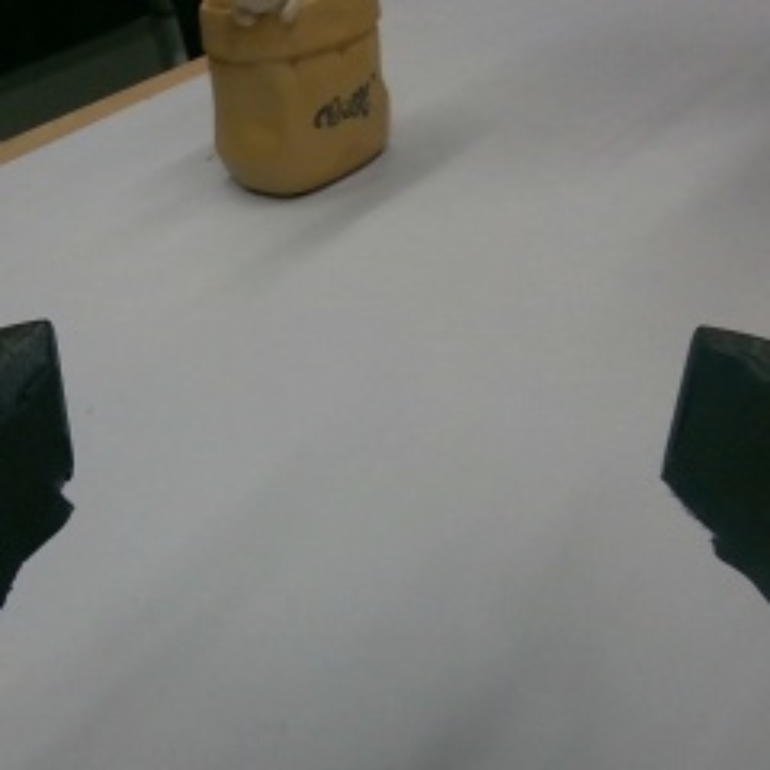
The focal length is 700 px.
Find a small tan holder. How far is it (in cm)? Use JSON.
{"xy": [293, 97], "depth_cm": 28.9}
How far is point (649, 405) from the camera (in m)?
0.195
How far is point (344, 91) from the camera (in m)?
0.300
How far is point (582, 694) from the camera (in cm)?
14.1
